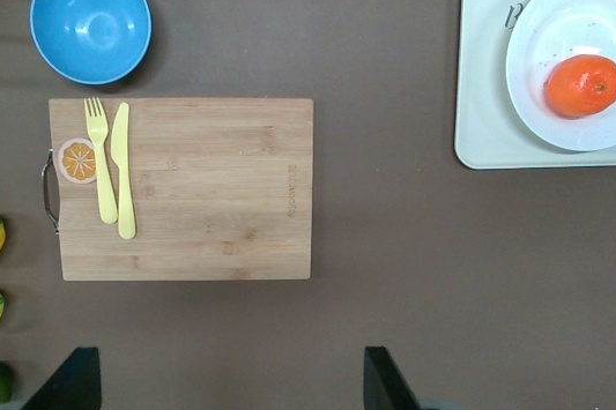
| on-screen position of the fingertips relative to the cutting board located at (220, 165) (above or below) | below |
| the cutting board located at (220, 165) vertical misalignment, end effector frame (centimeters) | 5.4 up |
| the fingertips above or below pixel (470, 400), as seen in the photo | above |
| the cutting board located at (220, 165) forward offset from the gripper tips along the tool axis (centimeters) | 41.2 |
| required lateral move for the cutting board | left |
